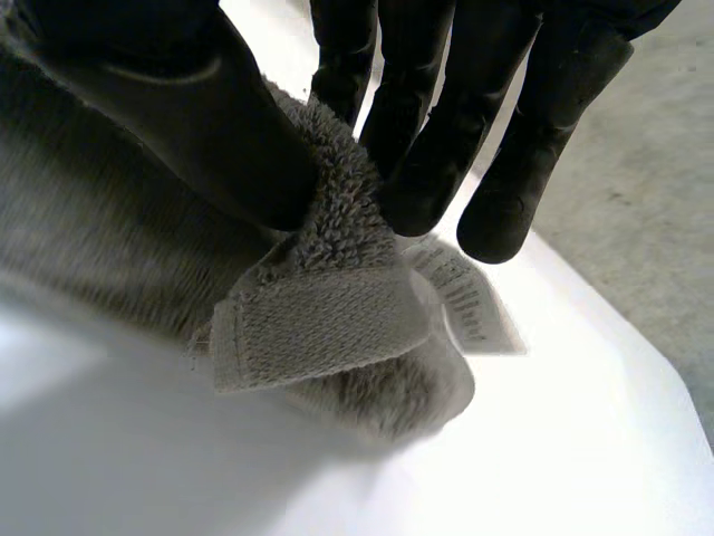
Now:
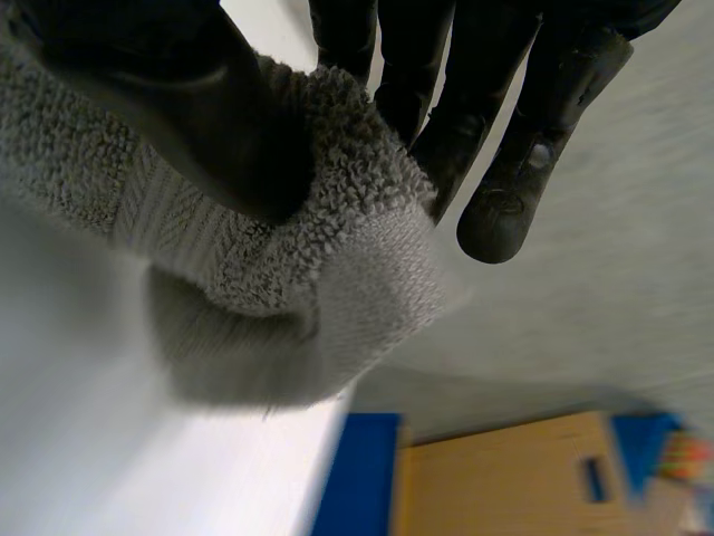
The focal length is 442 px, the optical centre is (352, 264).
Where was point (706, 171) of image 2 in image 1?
out of view
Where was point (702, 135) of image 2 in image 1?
out of view
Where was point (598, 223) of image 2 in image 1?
out of view
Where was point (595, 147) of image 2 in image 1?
out of view
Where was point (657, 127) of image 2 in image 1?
out of view
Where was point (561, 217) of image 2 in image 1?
out of view
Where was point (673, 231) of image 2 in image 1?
out of view
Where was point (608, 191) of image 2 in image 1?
out of view
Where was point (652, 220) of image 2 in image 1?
out of view
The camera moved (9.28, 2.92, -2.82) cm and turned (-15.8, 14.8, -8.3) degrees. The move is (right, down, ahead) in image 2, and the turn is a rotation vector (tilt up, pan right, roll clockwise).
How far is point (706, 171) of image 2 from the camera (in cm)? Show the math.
Match in image 1: out of view, so can't triangulate
Estimated depth ≈ 59.2 cm
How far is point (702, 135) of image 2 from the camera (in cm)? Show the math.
Match in image 1: out of view, so can't triangulate
Estimated depth ≈ 57.3 cm
